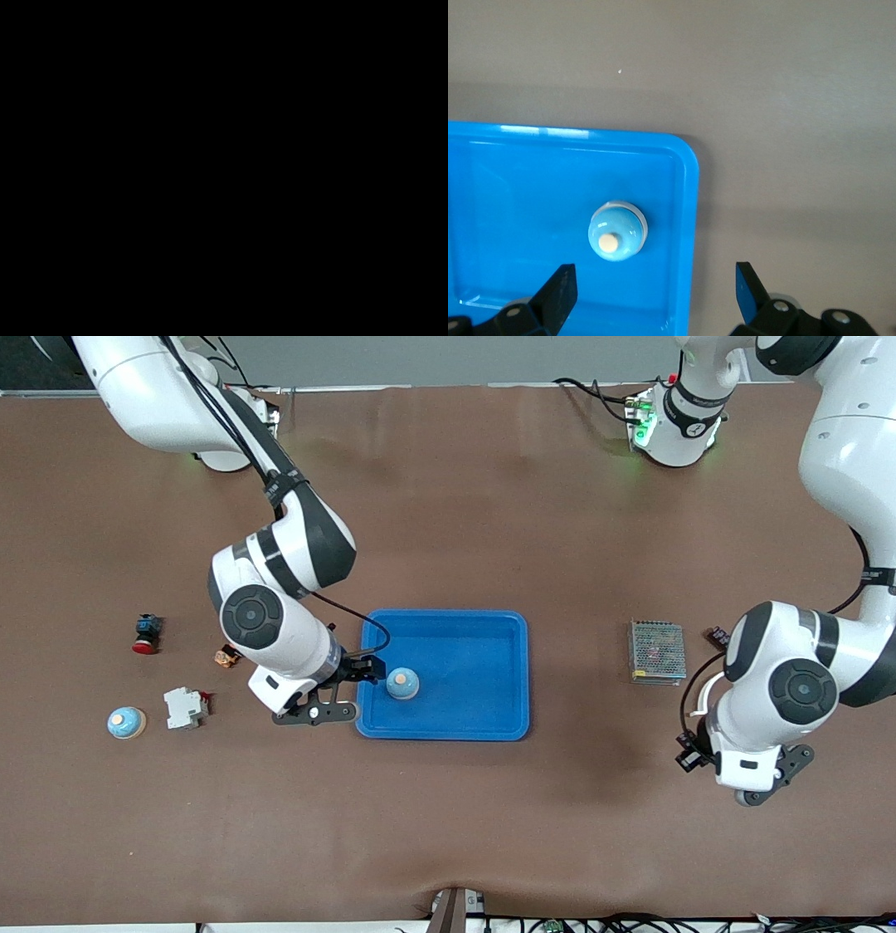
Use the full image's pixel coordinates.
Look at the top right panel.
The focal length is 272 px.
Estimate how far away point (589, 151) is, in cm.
30.1
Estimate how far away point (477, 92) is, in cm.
30.7
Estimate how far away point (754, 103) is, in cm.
27.7
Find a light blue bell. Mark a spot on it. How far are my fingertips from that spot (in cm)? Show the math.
Where the fingertips would meet: pixel (655, 267), depth ~ 16.4 cm
Light blue bell: pixel (616, 231), depth ~ 27.5 cm
Ahead = object depth - fingertip depth = 27.5 - 16.4 = 11.1 cm
Right of the fingertips ~ -4.7 cm
Down from the fingertips ~ 0.4 cm
Distance = sqrt(ahead**2 + right**2 + down**2) = sqrt(11.1**2 + (-4.7)**2 + 0.4**2) = 12.1 cm
